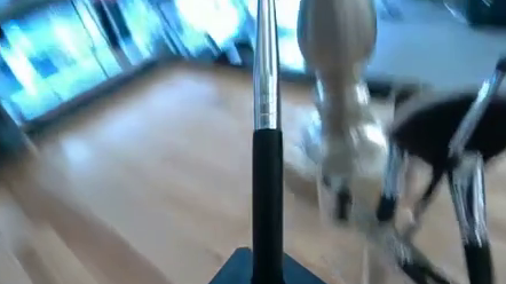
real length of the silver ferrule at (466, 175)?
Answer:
47 millimeters.
